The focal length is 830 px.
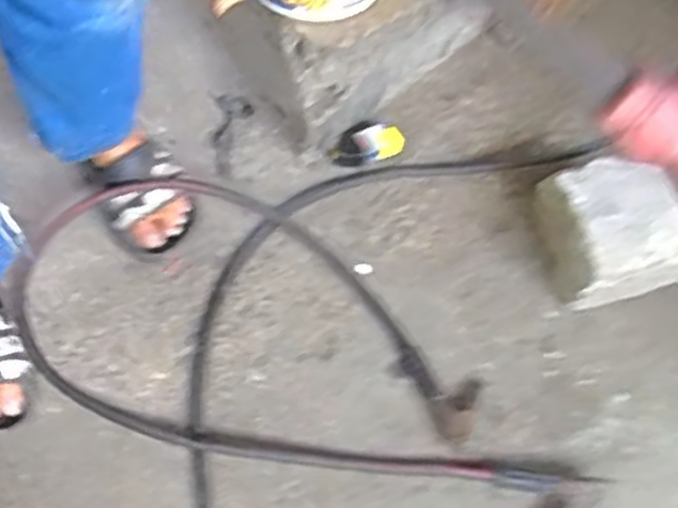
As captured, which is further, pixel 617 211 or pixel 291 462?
pixel 617 211

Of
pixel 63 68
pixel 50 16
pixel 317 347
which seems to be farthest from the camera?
pixel 317 347

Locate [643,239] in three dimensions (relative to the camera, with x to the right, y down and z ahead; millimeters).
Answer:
(327, -18, 1001)

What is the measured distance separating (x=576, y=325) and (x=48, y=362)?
2.020ft

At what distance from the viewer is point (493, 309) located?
1037 mm

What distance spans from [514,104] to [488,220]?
8.02 inches

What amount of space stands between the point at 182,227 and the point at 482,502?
452 millimetres

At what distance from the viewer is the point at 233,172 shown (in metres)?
1.079

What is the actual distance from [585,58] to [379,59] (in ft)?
1.097

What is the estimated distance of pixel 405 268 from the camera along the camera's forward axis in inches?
41.32

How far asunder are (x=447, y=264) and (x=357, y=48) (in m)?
0.286

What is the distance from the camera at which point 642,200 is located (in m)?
1.018

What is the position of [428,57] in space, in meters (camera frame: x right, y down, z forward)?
(0.113, -0.263, 1.140)

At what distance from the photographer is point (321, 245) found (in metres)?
1.030

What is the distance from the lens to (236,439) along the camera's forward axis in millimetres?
915

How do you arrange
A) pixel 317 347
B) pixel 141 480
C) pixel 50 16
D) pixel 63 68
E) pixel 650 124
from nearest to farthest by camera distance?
1. pixel 650 124
2. pixel 50 16
3. pixel 63 68
4. pixel 141 480
5. pixel 317 347

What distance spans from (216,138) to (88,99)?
0.911 ft

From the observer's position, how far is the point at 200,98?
1.187 meters

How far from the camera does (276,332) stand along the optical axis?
0.988 meters

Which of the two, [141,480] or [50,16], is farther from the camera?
[141,480]

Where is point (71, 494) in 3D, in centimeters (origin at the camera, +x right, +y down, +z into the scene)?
(-28.6, 25.9, 85.8)

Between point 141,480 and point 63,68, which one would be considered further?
point 141,480

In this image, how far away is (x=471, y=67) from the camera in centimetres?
119.4
